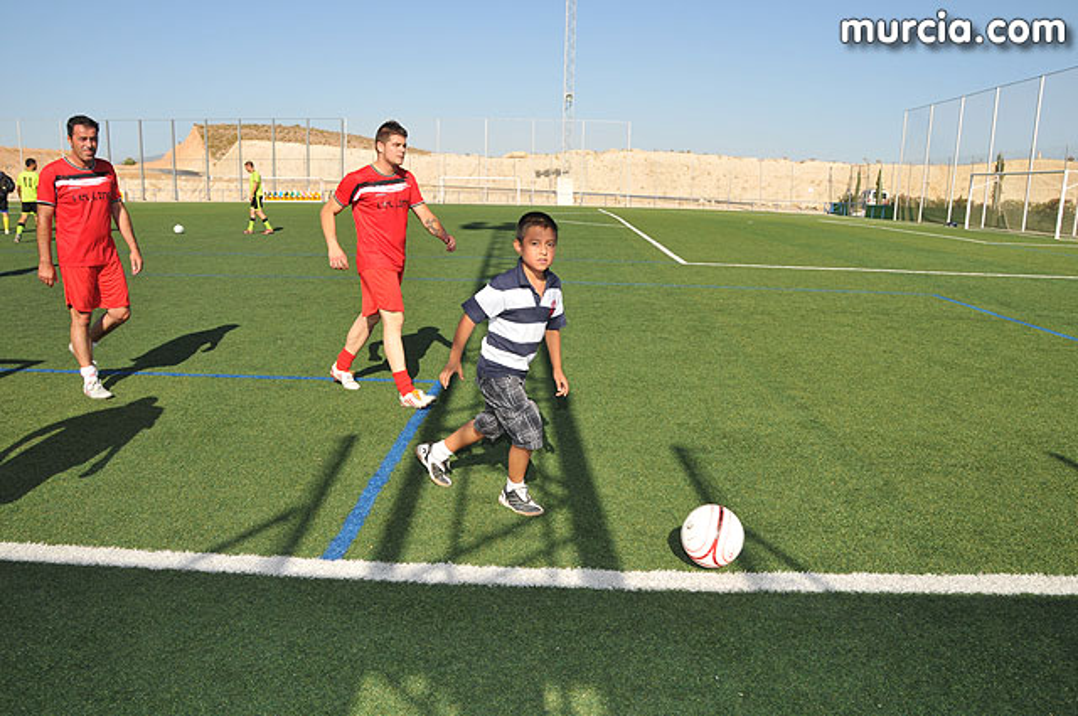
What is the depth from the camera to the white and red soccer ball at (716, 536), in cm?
335.2
